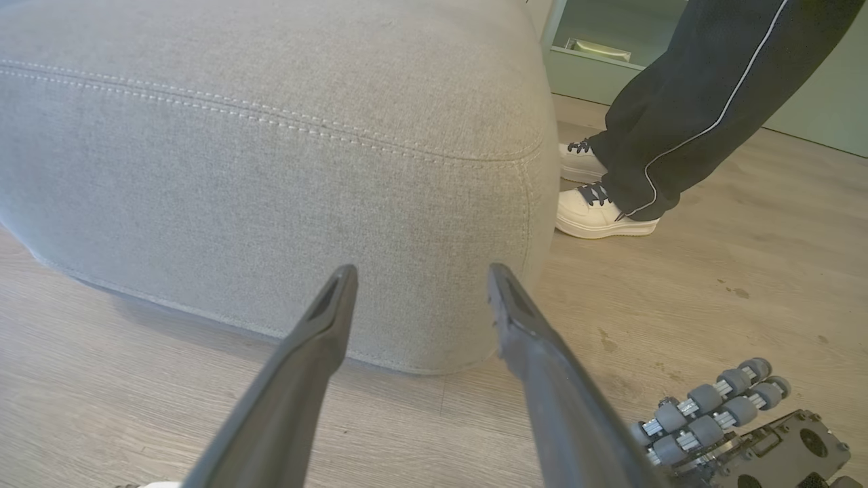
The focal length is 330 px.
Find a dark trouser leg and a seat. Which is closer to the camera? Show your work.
Dark trouser leg: at (691, 102), depth ≈ 53.7 cm
Seat: at (272, 135), depth ≈ 20.5 cm
Comparison: 20.5 < 53.7
Closer to the camera: seat
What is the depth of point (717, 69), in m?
0.491
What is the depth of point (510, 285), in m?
0.093
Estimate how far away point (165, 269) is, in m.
0.287
